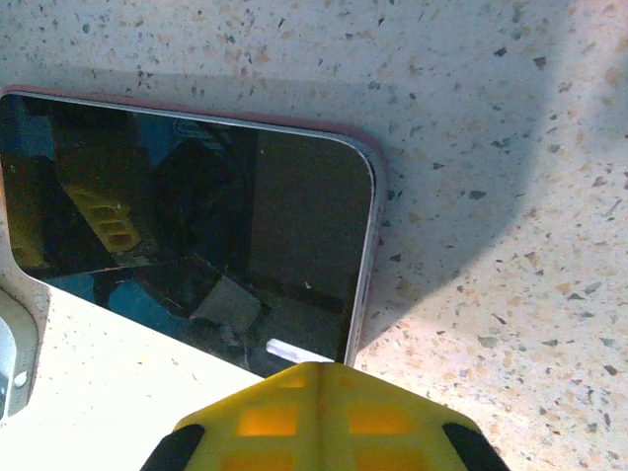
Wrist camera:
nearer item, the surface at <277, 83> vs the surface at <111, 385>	the surface at <277, 83>
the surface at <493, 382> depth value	10.3 centimeters
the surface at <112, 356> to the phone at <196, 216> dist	10.0 centimeters
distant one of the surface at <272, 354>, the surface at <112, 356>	the surface at <112, 356>
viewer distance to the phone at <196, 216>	10.7 centimeters
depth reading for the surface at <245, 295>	10.7 centimeters
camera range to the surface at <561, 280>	9.1 centimeters
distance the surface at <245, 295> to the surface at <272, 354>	2.0 centimeters
